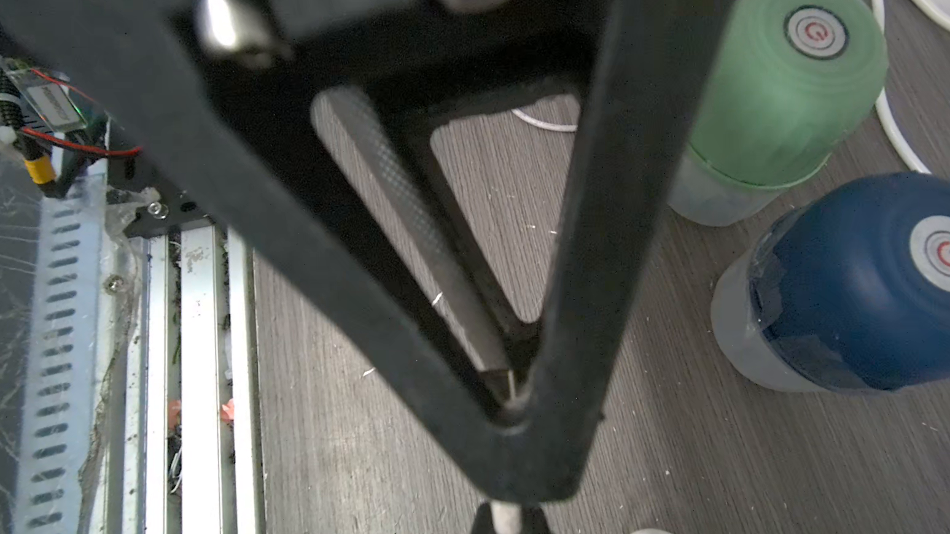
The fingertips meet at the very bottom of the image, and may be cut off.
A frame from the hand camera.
**how should the end effector move to reach the mint green grinder, relative to itself
[millimetres] Return JSON. Use signs: + is left and up and forward.**
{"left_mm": -119, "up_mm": 85, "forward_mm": 139}

